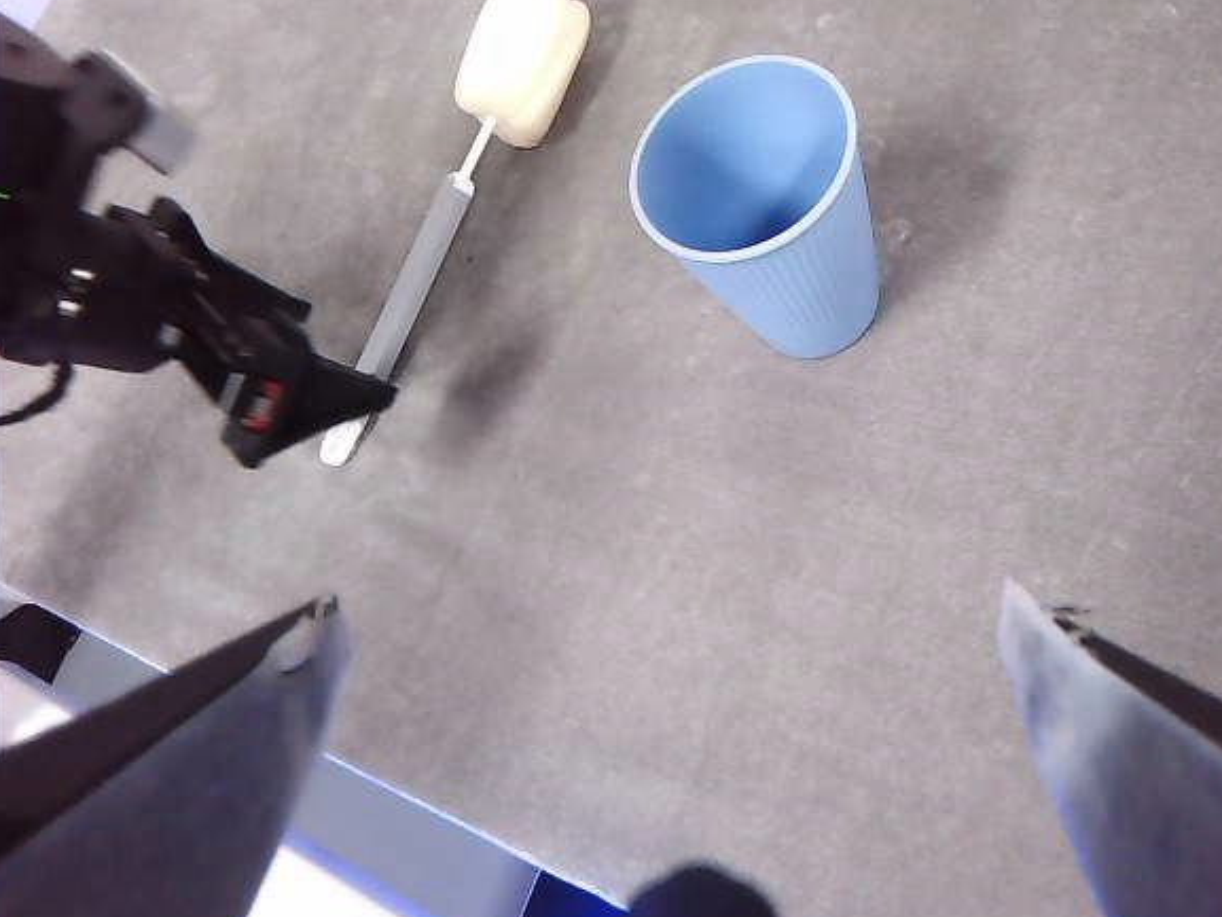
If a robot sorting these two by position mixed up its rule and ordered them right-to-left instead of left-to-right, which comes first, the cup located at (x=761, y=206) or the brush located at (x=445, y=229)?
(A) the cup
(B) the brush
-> A
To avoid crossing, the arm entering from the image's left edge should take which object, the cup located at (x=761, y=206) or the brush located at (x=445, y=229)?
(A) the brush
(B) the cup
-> A
